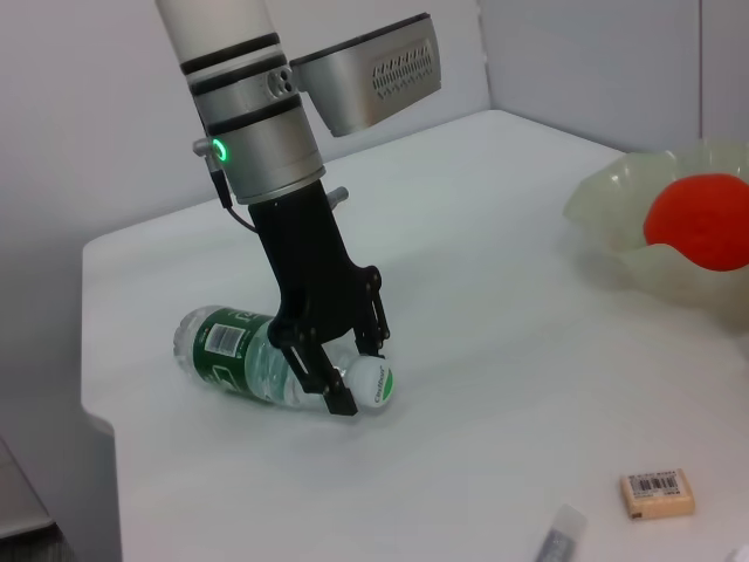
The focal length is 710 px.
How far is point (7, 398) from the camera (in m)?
0.958
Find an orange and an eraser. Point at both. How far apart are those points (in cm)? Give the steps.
Orange: pixel (701, 223), depth: about 52.5 cm
Eraser: pixel (658, 492), depth: about 36.4 cm
Offset in the image plane: about 17.7 cm
Depth offset = 52.5 - 36.4 = 16.1 cm
Straight-line distance = sqrt(offset in the image plane^2 + depth offset^2) = sqrt(17.7^2 + 16.1^2) = 23.9 cm
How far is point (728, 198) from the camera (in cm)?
52.0
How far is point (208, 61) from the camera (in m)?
0.367
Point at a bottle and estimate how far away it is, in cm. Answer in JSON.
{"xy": [239, 351], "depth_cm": 49.6}
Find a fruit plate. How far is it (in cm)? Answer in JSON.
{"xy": [604, 205], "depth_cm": 61.1}
